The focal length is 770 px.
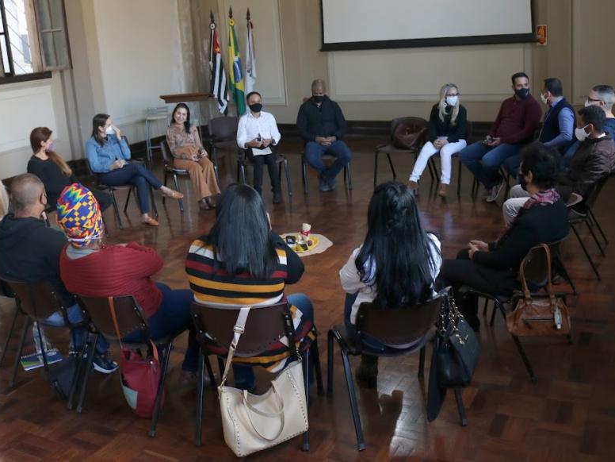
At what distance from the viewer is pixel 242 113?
1124cm

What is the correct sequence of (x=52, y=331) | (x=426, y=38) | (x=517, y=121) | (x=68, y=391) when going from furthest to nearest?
(x=426, y=38)
(x=517, y=121)
(x=52, y=331)
(x=68, y=391)

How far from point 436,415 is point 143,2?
28.2 feet

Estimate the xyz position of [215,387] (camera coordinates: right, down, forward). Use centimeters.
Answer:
(-48, 81, 400)

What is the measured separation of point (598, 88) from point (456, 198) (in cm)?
184

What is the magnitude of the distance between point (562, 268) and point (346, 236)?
2383 mm

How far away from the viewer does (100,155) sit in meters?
7.27

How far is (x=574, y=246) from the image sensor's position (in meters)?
5.83

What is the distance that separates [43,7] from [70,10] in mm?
534

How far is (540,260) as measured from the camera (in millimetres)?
3904

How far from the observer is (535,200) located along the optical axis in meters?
4.10

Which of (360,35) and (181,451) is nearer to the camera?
(181,451)

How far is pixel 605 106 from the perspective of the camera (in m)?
5.98

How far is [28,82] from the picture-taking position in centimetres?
915

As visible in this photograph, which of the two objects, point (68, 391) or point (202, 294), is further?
point (68, 391)

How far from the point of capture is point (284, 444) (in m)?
3.46

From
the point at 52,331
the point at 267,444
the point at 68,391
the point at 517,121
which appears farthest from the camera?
the point at 517,121

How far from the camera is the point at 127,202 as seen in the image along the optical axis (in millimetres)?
7726

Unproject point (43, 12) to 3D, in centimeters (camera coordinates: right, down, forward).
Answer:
(-310, -257, 901)

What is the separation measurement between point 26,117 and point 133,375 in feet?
20.9

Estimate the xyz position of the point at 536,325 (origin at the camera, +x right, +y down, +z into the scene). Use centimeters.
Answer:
(114, 47, 389)

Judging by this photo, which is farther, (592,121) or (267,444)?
(592,121)

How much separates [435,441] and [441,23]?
763 cm
